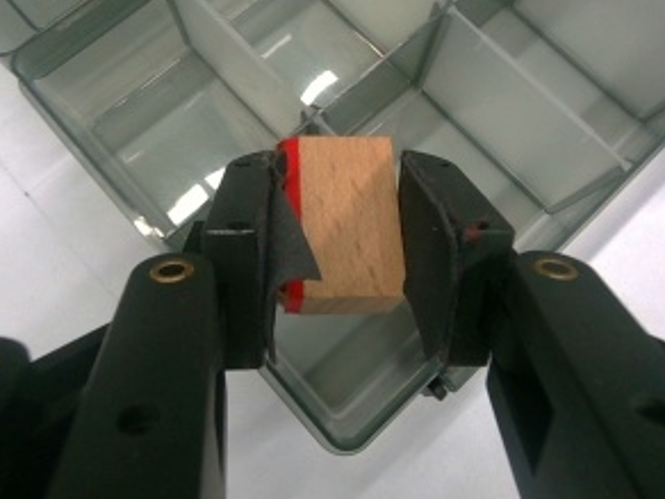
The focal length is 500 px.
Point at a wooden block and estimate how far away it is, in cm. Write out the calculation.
Position in the image: (347, 226)
Endpoints: (301, 225), (399, 225)
Apparent span = 399 - 301 = 98 px
Physical span ~ 1.9 cm
Distance = focal length * physical span / apparent span = 500 * 1.9 / 98 = 9.7 cm
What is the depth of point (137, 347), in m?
0.060
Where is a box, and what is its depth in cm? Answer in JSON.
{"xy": [468, 78], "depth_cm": 14.6}
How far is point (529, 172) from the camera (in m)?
0.155
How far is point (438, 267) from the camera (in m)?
0.083
